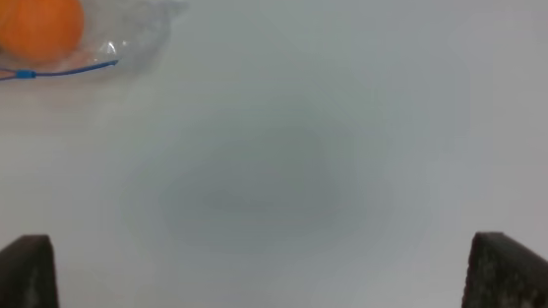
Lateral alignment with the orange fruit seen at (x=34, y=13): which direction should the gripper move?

left

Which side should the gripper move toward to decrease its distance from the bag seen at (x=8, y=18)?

left

